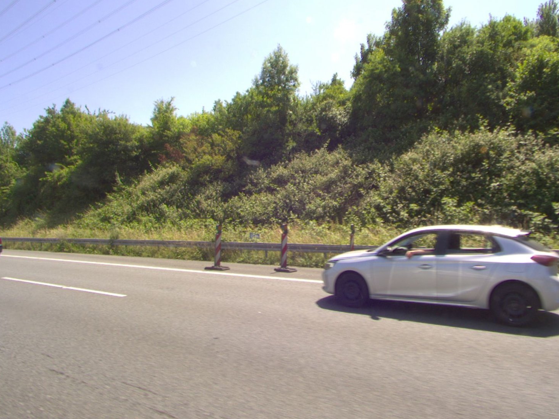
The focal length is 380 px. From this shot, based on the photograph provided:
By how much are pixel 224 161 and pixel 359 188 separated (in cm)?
999

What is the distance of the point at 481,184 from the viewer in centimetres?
1486

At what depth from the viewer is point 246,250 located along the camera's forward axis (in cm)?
1617

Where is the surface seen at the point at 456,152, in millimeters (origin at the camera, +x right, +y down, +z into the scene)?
(7679, -2378, 16280)

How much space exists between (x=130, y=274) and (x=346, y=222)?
9.88 meters

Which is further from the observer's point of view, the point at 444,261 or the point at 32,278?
the point at 32,278

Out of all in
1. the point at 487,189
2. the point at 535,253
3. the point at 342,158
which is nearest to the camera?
the point at 535,253

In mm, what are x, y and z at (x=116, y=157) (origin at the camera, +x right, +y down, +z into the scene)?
(-14149, -4368, 33230)

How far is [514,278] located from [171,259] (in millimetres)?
14016

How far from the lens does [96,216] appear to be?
29.5 meters

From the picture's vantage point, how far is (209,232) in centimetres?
1948

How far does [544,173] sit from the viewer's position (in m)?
13.2

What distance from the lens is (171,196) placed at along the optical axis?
25404mm

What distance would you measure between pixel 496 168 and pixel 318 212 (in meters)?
7.75

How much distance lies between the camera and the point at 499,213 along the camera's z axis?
45.0 ft

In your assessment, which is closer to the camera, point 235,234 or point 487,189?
point 487,189

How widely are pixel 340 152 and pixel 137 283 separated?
52.1 feet

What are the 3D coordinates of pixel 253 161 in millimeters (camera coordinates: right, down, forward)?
(-1833, -3202, 26444)

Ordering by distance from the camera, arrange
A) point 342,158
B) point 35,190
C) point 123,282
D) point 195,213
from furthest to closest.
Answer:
point 35,190 > point 195,213 > point 342,158 > point 123,282

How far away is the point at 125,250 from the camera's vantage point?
64.8 feet

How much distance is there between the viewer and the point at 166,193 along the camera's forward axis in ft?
83.8

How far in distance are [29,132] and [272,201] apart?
43.2 meters

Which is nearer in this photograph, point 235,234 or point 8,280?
point 8,280
